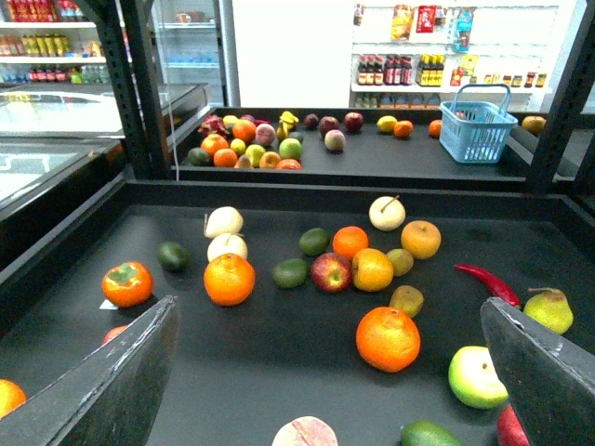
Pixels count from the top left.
Estimate the camera's range to pixel (79,195). (Unit: cm) It's roughly 94.8 centimetres from the lens.
whats closer to the camera pixel (198,387) or pixel (201,228) Pixel (198,387) is the nearer one.
which one is more distant pixel (135,199) or pixel (557,327) It's pixel (135,199).
Pixel (548,139) is how far from the camera, in cm? It's roughly 95.9 centimetres from the lens.
distance from camera to pixel (55,184), in cm? 86.8 centimetres or so.
Tell me how far it is between pixel (135,199) and pixel (548,139). (Unit: cm) The distance is about 113.9 centimetres.
